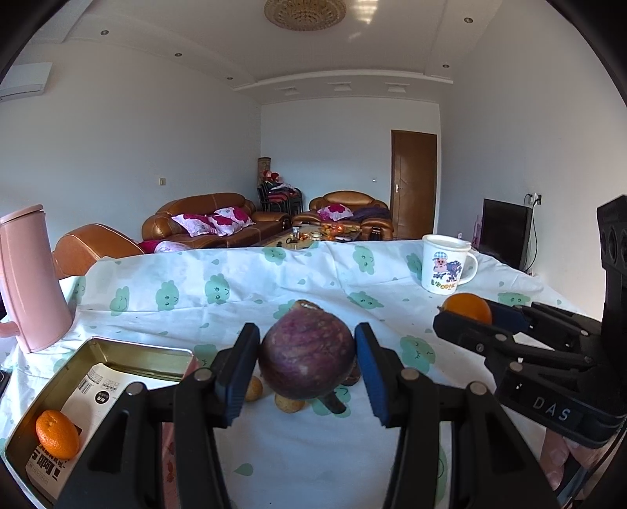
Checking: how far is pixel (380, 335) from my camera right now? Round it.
28 centimeters.

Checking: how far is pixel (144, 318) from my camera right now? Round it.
31 centimeters.

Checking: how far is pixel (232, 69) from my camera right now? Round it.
254 centimeters.

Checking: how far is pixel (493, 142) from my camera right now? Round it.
187 centimeters.

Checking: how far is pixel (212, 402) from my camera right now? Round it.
7 centimeters.

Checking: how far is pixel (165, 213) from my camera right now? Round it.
235 centimeters.

